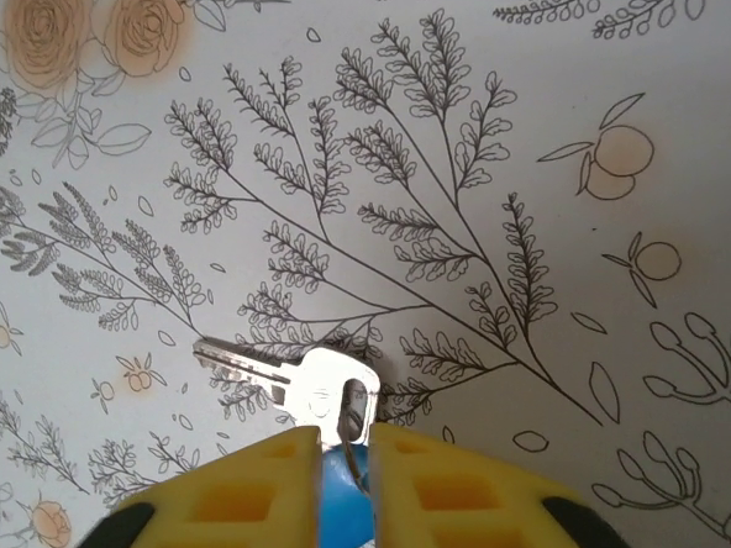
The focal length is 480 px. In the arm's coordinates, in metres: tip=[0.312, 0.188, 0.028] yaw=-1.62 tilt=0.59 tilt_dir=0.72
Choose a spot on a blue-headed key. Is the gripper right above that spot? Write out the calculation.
Blue-headed key: pixel (310, 380)
Where the gripper would land: (374, 419)
Offset right in the picture ~ -0.015 m
Offset up in the picture ~ 0.007 m
Picture right, in the arm's axes = (cos(yaw), sin(yaw)) = (cos(-1.62), sin(-1.62)) = (-0.049, -0.999)
Picture up, in the arm's axes = (-sin(yaw), cos(yaw)) = (0.999, -0.049)
Move = offset right * picture right + offset up * picture up = -0.015 * (-0.049, -0.999) + 0.007 * (0.999, -0.049) = (0.008, 0.015) m
Target = tip + move = (0.312, 0.188) + (0.008, 0.015) = (0.320, 0.203) m
Length of the move = sqrt(0.008**2 + 0.015**2) = 0.017 m
Lined up (within 0.02 m)? 0.017 < 0.02, so yes
